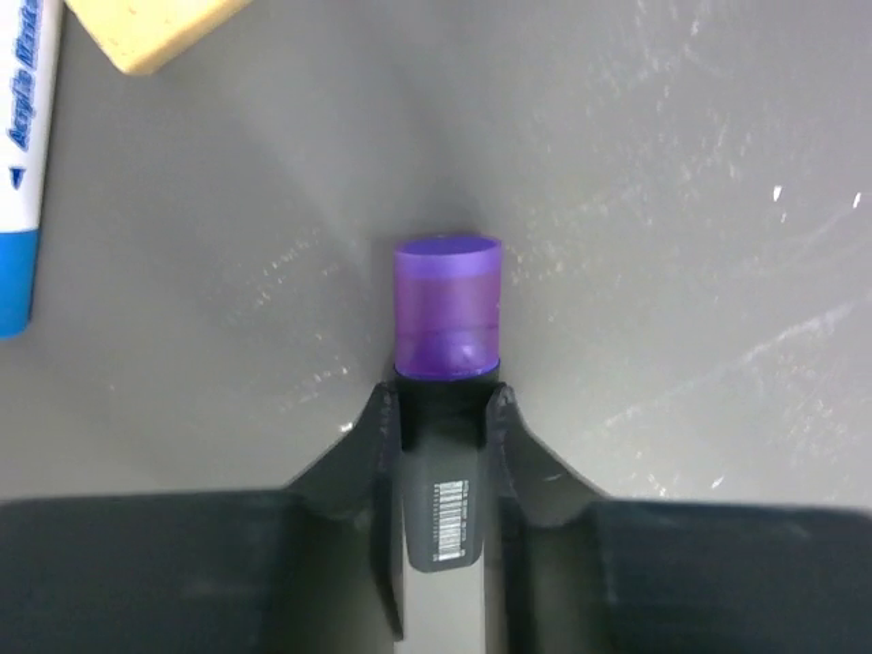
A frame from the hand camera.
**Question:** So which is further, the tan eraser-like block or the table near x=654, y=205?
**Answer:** the table

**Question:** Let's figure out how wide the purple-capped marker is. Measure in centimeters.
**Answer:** around 2.5 centimetres

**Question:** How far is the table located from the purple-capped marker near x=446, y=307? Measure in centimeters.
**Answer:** around 5.8 centimetres

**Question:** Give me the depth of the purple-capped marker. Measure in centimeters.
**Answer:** around 12.0 centimetres

